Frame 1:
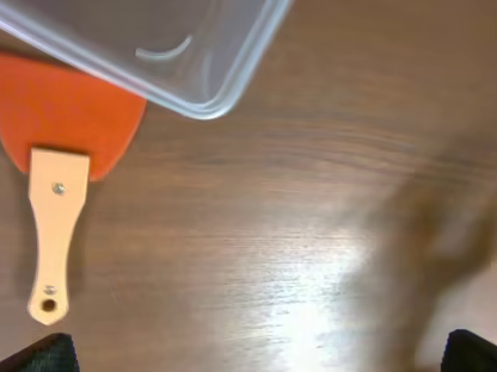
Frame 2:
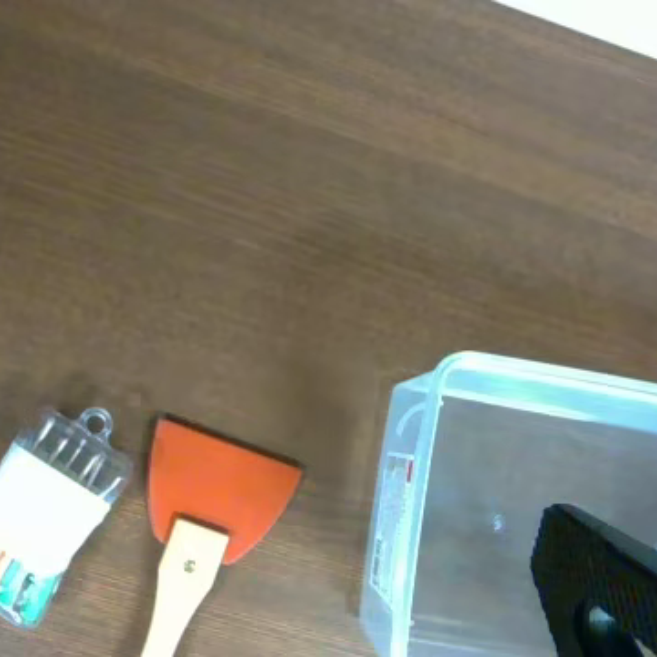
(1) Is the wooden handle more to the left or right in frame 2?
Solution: left
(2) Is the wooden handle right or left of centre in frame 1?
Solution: left
